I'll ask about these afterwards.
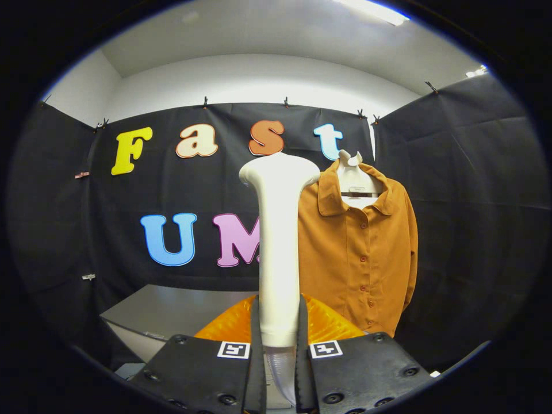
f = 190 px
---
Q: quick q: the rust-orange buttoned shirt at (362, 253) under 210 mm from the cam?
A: No
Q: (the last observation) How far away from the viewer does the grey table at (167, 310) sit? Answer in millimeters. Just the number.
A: 383
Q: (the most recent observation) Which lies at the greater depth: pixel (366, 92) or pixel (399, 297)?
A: pixel (366, 92)
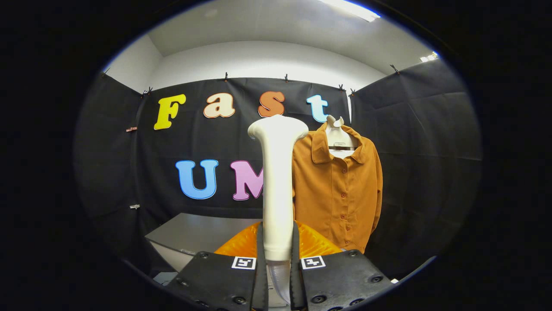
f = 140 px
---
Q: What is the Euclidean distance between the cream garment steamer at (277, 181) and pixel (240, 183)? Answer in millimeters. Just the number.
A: 838
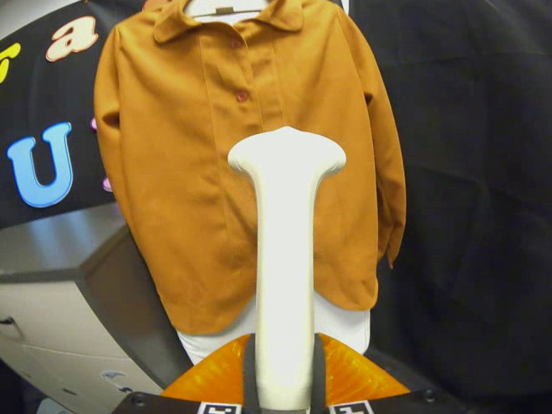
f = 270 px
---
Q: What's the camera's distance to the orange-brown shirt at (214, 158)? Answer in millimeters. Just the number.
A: 360
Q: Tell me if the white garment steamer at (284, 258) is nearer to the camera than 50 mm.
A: No
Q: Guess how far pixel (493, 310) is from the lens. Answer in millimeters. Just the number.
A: 505
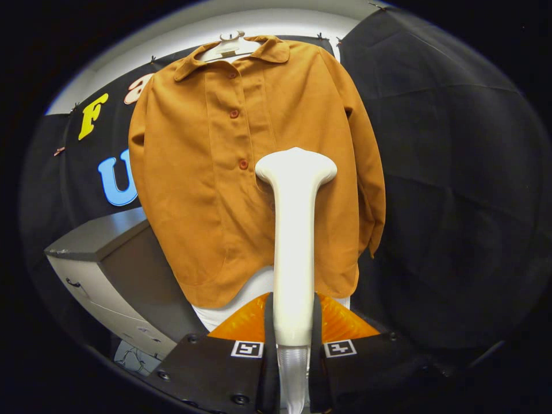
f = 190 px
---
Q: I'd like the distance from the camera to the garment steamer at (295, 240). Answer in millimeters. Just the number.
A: 131
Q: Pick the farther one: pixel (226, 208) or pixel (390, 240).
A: pixel (390, 240)
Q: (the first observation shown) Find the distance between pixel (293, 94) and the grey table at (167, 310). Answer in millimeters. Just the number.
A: 1452
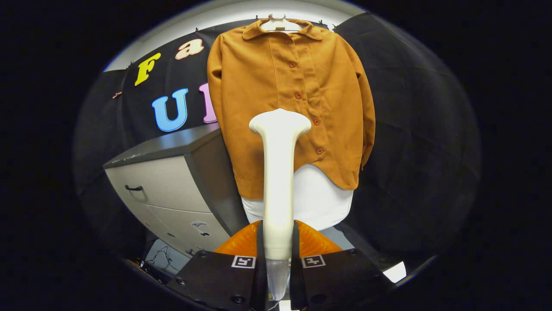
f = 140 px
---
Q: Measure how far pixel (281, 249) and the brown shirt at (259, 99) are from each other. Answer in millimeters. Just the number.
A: 325
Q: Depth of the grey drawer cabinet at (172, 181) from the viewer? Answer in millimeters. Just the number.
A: 219
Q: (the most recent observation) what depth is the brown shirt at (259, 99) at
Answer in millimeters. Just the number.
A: 299
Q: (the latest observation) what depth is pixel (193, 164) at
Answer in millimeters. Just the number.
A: 203
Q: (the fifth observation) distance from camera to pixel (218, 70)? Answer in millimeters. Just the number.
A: 262
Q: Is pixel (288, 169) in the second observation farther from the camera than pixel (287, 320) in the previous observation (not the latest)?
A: Yes
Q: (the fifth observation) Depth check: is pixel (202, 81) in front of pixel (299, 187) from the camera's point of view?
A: No
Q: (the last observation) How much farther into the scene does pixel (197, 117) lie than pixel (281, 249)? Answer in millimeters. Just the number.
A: 658
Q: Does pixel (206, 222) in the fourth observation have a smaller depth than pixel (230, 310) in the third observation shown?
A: Yes
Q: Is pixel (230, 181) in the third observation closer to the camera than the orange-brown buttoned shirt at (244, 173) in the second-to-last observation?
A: No
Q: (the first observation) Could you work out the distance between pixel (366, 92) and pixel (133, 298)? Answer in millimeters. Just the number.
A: 2091
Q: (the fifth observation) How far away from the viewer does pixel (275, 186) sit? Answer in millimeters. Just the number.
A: 132
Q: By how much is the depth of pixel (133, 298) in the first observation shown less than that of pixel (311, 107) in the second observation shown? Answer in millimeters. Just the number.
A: 640
